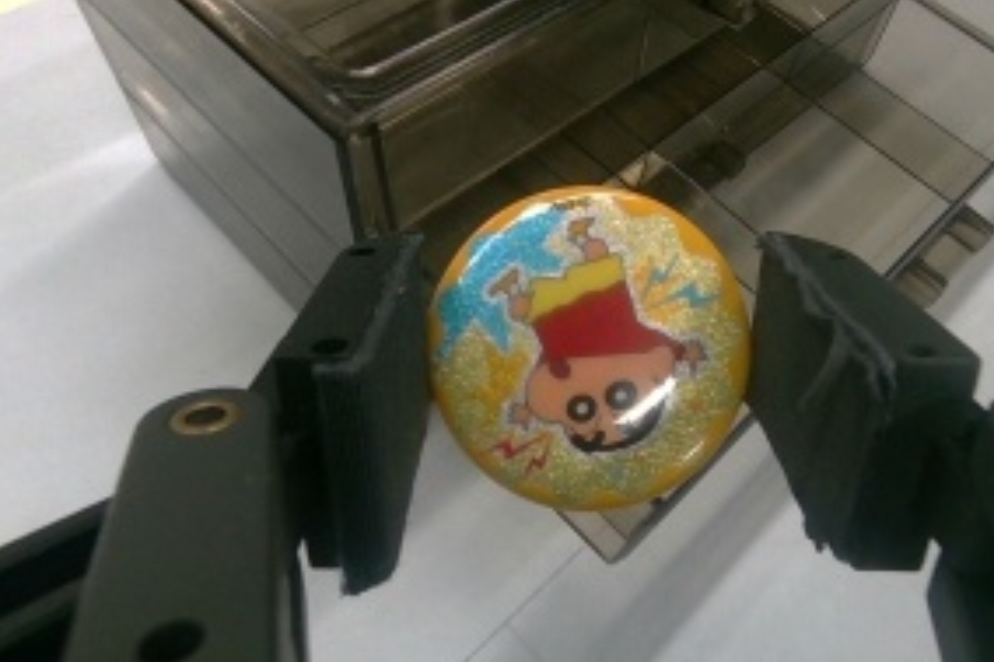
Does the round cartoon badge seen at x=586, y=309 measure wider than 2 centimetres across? yep
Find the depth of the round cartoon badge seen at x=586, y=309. 9.4 centimetres
